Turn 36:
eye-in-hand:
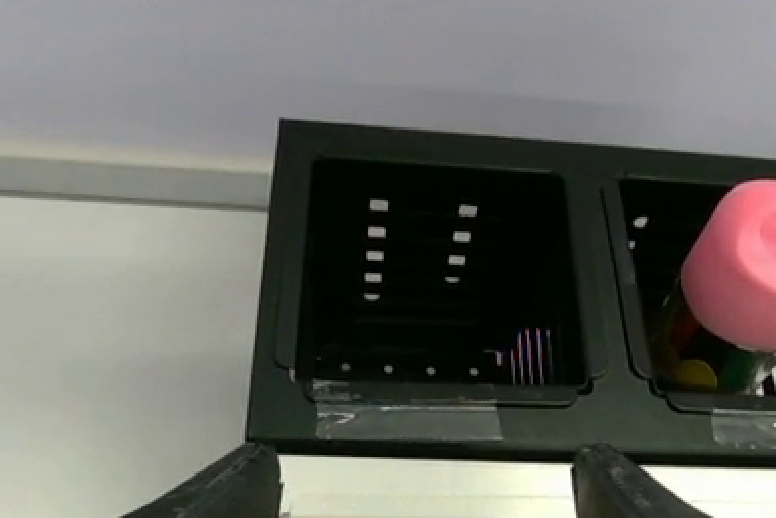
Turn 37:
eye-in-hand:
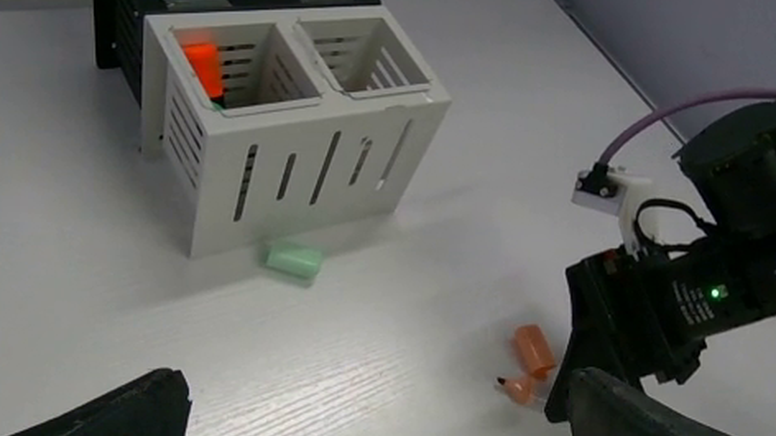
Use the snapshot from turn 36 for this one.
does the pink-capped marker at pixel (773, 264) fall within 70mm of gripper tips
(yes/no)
No.

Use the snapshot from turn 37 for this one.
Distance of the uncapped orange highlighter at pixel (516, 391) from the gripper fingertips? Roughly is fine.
About 368mm.

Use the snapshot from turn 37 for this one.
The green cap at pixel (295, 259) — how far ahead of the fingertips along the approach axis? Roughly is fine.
About 254mm.

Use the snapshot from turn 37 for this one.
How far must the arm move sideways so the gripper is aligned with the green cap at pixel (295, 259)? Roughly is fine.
Left: 73mm.

